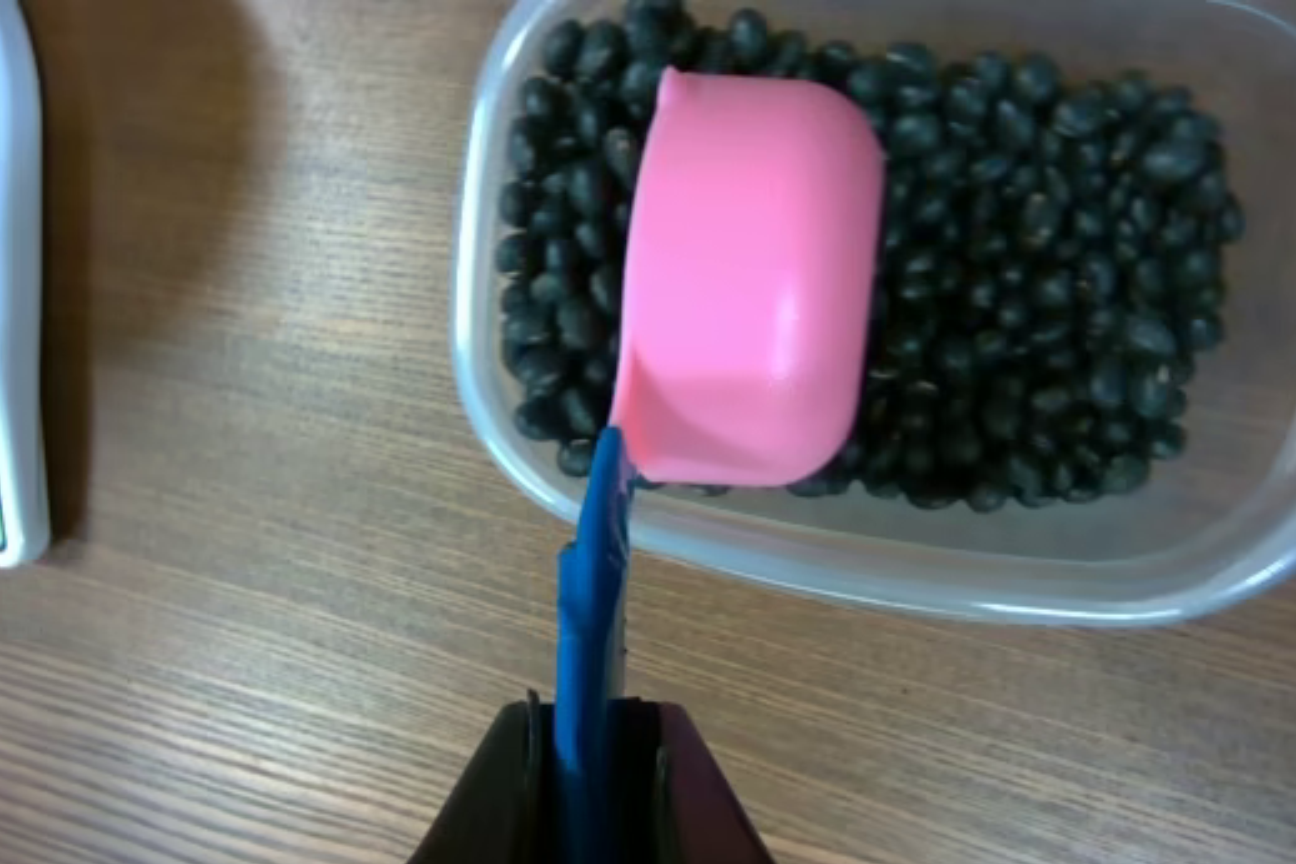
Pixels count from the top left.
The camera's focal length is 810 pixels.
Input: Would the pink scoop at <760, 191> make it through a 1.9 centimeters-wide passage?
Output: No.
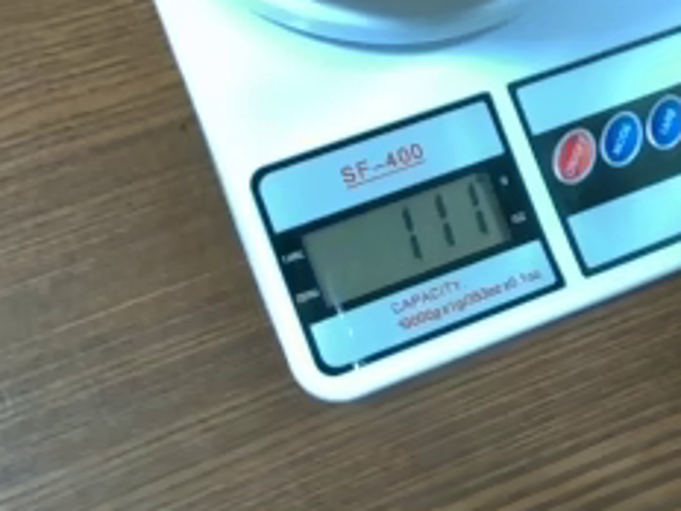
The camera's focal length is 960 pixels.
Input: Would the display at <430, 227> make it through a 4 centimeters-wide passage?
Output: Yes.
